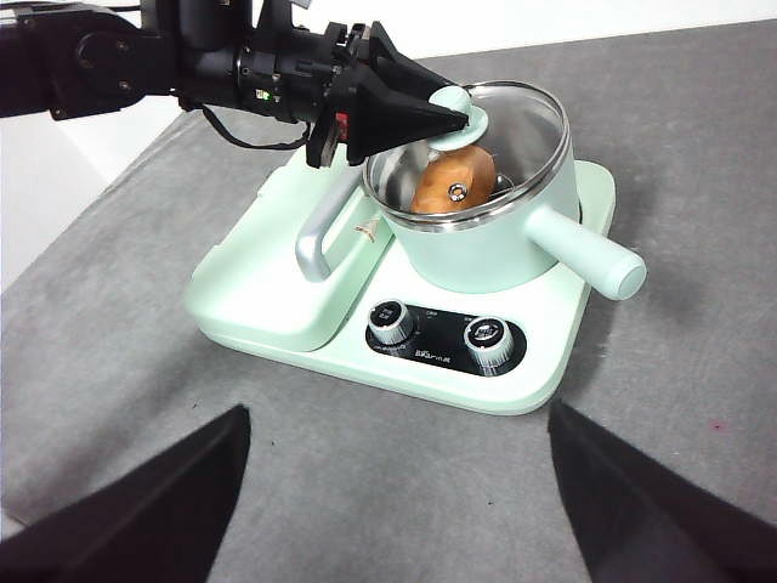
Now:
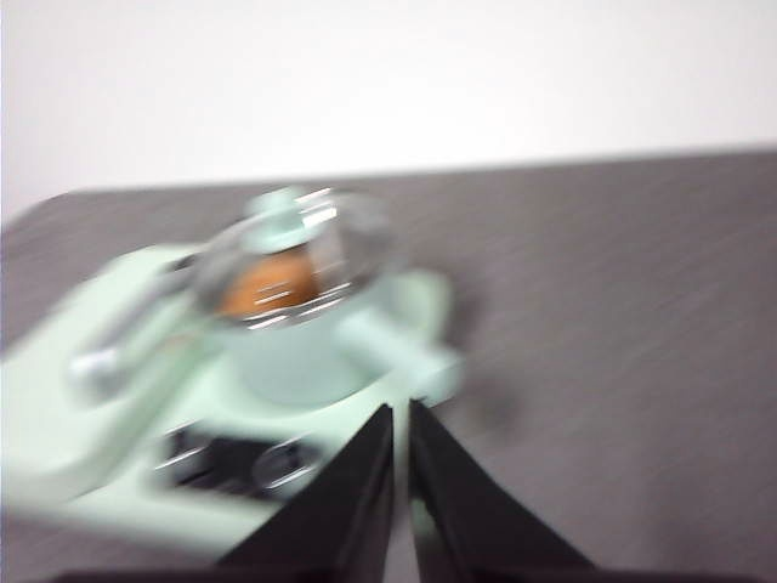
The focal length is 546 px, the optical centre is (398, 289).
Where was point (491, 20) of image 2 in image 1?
out of view
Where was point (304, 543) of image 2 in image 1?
on the gripper
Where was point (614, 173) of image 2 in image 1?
out of view
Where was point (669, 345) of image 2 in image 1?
out of view
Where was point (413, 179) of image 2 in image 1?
[571, 48]
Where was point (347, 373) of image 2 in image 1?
[520, 264]
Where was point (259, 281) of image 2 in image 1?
[437, 177]
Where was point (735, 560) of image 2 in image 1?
out of view
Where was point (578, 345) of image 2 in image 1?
[760, 236]
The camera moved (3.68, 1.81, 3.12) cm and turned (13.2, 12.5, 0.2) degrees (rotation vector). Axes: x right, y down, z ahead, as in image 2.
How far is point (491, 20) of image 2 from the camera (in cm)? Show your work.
Same point in image 1: out of view, so can't triangulate
Depth by eye: about 65.5 cm
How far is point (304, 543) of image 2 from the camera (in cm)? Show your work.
Same point in image 1: it moves with the camera, so can't triangulate
Depth by eye: about 7.1 cm
